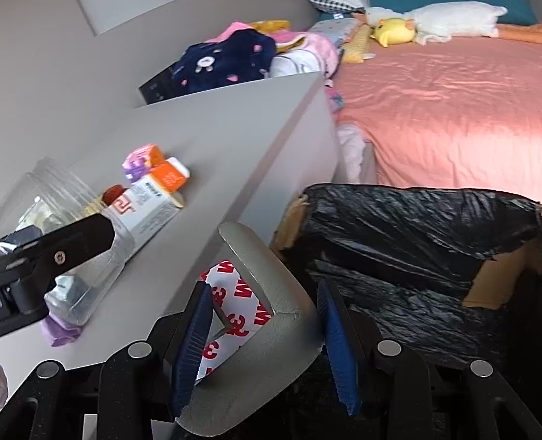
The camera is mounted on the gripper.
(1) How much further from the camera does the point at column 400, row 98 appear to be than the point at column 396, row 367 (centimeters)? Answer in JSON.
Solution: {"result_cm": 81.9}
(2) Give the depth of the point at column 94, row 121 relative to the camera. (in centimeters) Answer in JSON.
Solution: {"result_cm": 62.7}
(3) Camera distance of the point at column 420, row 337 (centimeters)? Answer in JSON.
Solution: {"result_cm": 40.7}
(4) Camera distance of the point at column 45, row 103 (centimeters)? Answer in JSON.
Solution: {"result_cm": 51.0}
